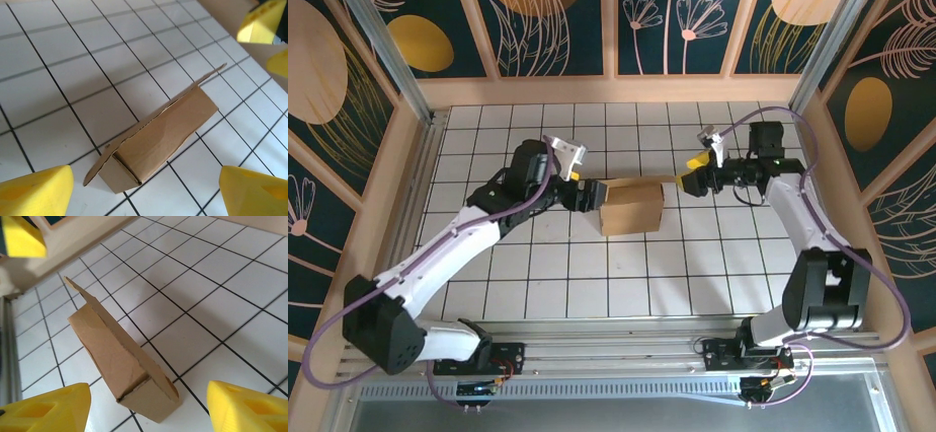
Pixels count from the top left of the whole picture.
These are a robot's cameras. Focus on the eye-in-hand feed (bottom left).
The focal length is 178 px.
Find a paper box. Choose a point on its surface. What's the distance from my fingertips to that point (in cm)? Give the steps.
Where the fingertips would meet: at (147, 391), depth ≈ 9.3 cm
Paper box: at (117, 360), depth ≈ 18.3 cm
Ahead = object depth - fingertip depth = 18.3 - 9.3 = 9.0 cm
Right of the fingertips ≈ -2.9 cm
Down from the fingertips ≈ 0.1 cm
Straight-line distance = sqrt(ahead^2 + right^2 + down^2) = sqrt(9.0^2 + (-2.9)^2 + 0.1^2) = 9.5 cm
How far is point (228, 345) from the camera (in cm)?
31.1
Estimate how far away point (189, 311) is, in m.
0.379
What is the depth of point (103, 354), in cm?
19.3
